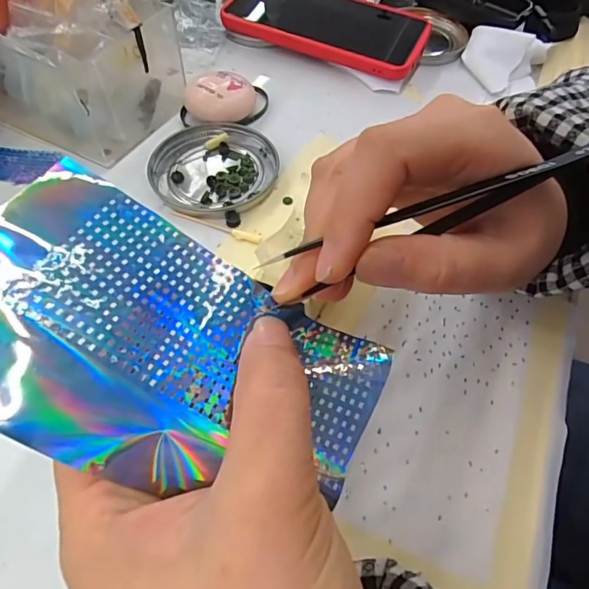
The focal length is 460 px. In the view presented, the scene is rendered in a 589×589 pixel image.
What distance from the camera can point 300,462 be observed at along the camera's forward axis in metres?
0.118

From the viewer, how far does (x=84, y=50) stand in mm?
301

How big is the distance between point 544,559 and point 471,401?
65 mm

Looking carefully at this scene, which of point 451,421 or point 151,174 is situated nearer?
point 451,421

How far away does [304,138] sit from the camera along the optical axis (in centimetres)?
32.1

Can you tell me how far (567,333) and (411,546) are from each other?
131mm

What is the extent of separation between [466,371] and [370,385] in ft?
0.324

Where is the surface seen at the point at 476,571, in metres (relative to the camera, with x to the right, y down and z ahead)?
(0.071, 0.106, 0.187)

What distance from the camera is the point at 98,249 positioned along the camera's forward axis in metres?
0.143

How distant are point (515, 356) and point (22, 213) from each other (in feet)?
0.714

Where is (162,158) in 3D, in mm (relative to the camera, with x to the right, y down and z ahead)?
(-86, -90, 305)

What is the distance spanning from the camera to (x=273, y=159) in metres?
0.306

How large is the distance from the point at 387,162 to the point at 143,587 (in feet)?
0.393

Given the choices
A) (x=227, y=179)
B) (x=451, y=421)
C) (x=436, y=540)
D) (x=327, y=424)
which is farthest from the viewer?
(x=227, y=179)

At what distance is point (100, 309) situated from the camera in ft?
0.441

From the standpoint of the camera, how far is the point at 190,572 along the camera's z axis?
4.48 inches

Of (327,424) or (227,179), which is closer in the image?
(327,424)

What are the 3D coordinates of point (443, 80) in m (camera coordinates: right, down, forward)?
(0.125, -0.180, 0.360)

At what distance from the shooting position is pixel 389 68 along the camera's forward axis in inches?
13.15

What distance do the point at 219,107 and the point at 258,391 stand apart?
27.7 centimetres

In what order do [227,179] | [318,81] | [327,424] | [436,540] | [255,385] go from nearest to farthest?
[255,385] → [327,424] → [436,540] → [227,179] → [318,81]

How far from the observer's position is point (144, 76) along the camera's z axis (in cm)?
28.9
